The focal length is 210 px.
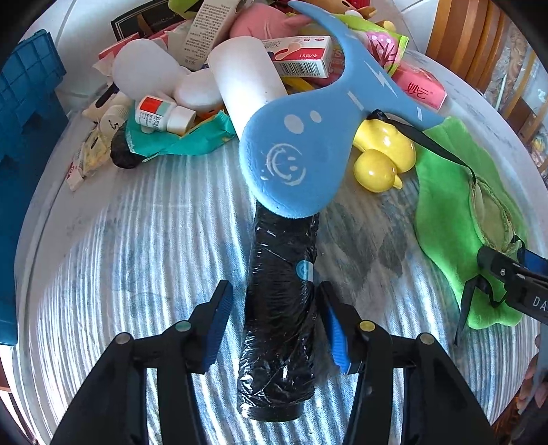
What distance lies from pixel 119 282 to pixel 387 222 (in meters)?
0.20

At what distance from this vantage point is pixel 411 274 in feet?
0.36

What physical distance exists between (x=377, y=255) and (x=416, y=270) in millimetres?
29

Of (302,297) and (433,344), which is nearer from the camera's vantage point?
(433,344)

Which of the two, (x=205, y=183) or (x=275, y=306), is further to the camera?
(x=205, y=183)

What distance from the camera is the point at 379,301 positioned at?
0.10 meters

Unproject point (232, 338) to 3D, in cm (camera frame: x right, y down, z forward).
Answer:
(-2.4, 6.5, 10.5)

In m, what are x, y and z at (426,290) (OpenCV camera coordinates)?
(0.096, 0.042, 0.104)

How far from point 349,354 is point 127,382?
0.07 m

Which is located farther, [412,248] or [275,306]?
[412,248]

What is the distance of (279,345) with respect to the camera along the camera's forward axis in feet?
0.27

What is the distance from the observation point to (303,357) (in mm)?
80

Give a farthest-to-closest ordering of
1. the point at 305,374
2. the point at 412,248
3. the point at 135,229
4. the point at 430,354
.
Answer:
the point at 135,229
the point at 412,248
the point at 305,374
the point at 430,354

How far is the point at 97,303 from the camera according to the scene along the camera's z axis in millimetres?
117

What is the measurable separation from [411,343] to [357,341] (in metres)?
0.02

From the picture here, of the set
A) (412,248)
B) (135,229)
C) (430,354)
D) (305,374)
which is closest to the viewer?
(430,354)

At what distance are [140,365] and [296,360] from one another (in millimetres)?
65

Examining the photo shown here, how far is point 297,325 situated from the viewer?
3.37 inches

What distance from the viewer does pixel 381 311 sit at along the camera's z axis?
10.3cm

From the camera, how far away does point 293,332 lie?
0.08m

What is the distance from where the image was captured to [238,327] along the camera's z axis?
10.7cm

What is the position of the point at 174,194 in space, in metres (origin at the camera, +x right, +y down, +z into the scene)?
(-0.081, -0.023, 0.158)

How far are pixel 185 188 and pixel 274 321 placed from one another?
4.93 inches
